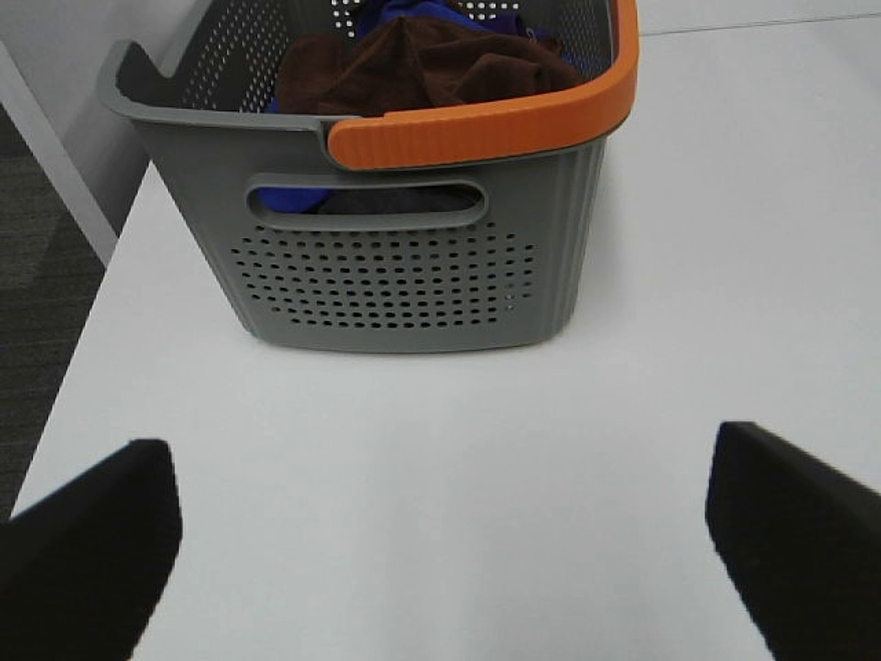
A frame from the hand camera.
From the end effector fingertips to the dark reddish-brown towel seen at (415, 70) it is 40 cm.
